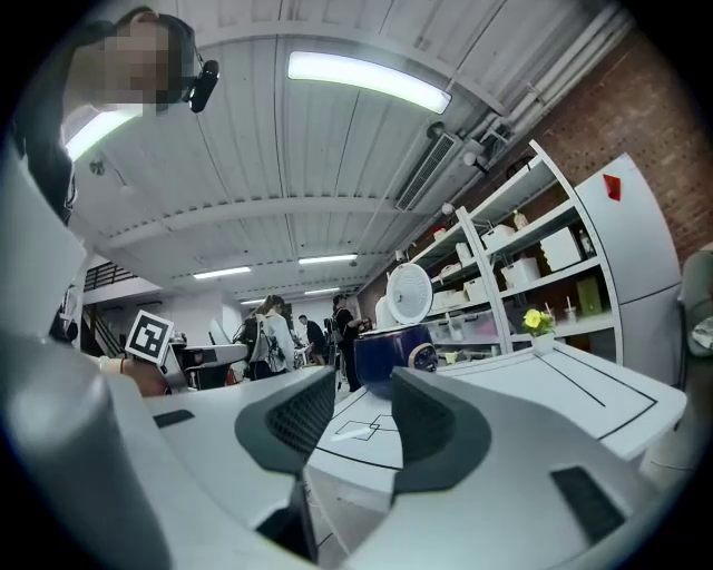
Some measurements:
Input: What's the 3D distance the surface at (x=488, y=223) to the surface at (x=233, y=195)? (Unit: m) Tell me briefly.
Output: Approximately 3.13m.
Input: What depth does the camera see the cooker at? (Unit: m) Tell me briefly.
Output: About 0.46m from the camera.
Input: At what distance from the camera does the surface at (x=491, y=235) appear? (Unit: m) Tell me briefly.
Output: Around 1.29m.
